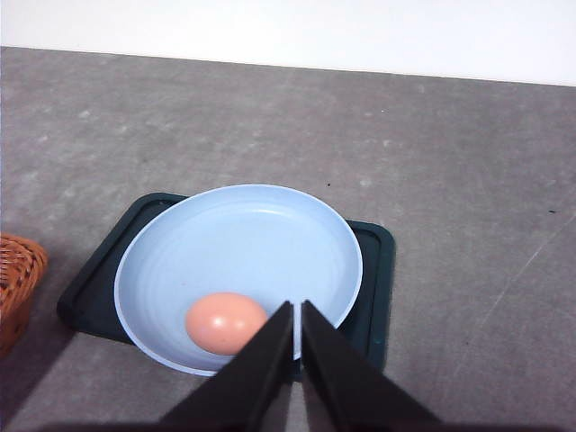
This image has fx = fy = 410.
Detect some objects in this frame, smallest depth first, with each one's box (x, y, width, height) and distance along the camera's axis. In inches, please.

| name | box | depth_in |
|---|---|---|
| orange oval object | [185, 292, 82, 63] | 11.0 |
| brown wicker basket | [0, 233, 48, 125] | 12.1 |
| black tray | [57, 193, 337, 177] | 13.5 |
| light blue plate | [114, 184, 248, 191] | 14.9 |

